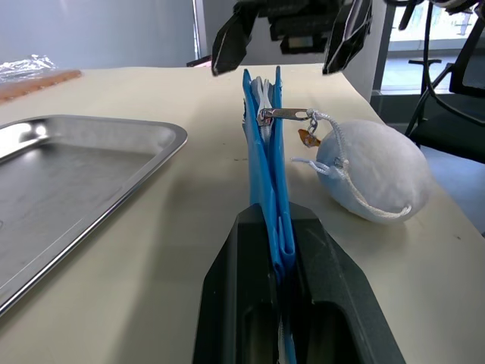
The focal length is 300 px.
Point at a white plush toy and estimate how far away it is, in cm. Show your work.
Pixel: (371, 168)
Opposite edges: (318, 150), (429, 192)
Size in the image = √((429 - 318)² + (192 - 150)²) = 119 px
Physical size ≈ 6.7 cm
Distance from the camera = focal length × physical size / size in the image = 300 × 6.7 / 119 = 16.9 cm
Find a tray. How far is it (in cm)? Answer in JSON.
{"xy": [70, 168], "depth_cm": 28.2}
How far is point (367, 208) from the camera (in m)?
0.167
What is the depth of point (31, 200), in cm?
23.8
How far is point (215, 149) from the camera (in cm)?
29.1
